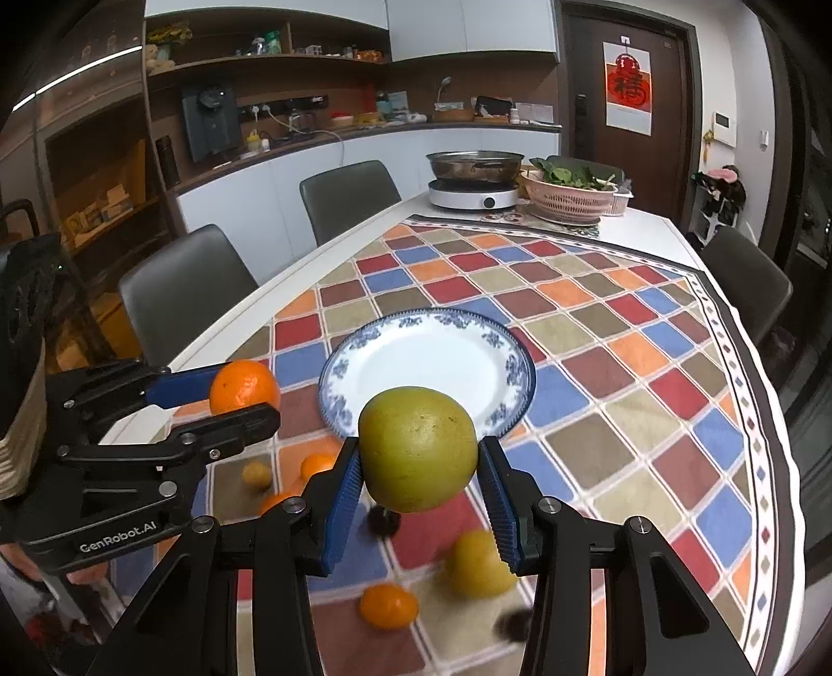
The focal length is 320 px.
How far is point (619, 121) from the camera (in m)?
1.392
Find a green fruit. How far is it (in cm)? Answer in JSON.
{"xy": [417, 437], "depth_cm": 10.0}
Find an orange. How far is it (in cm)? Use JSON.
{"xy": [244, 384], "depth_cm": 13.6}
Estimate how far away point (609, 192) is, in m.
0.559
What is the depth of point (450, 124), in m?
1.577
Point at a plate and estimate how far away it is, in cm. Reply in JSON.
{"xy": [463, 355], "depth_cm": 34.8}
